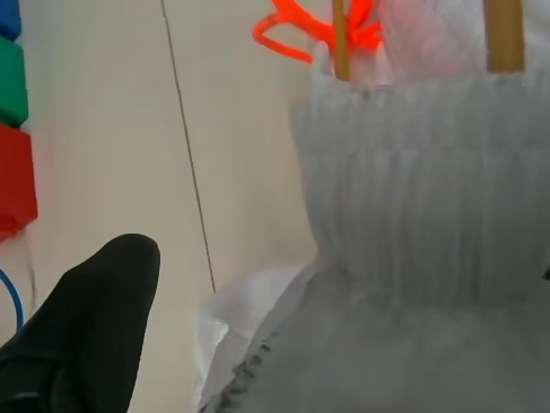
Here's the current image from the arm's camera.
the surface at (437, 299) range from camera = 6.6 cm.
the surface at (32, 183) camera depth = 43.1 cm.
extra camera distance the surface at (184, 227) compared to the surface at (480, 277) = 24.5 cm.
